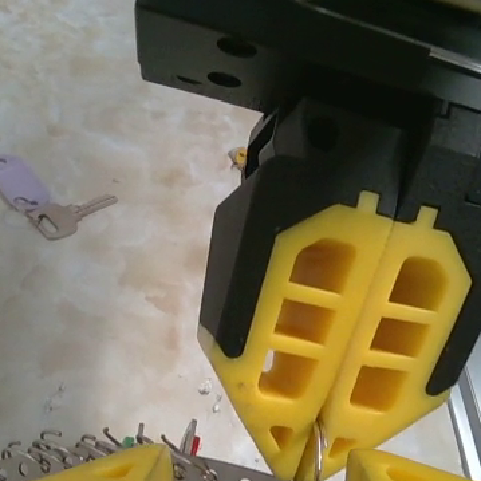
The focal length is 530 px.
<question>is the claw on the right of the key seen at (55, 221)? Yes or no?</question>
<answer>Yes.</answer>
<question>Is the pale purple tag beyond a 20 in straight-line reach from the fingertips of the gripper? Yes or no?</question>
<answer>No.</answer>
